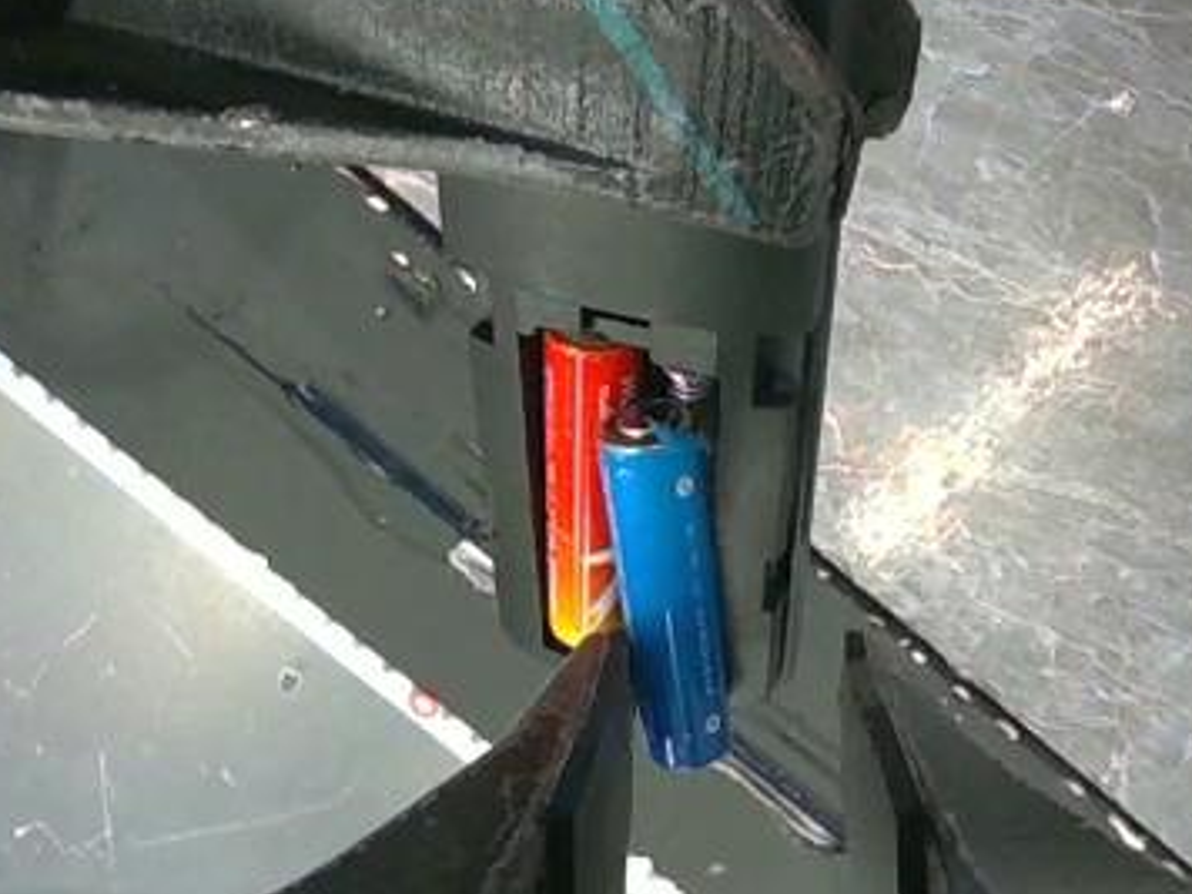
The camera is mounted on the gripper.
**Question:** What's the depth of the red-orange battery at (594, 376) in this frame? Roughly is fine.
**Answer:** 13 centimetres

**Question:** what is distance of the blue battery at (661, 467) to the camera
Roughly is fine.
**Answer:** 13 centimetres

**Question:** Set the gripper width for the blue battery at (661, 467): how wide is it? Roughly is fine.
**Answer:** 1 centimetre

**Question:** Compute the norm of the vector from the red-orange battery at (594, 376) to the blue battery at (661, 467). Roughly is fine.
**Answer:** 1 centimetre

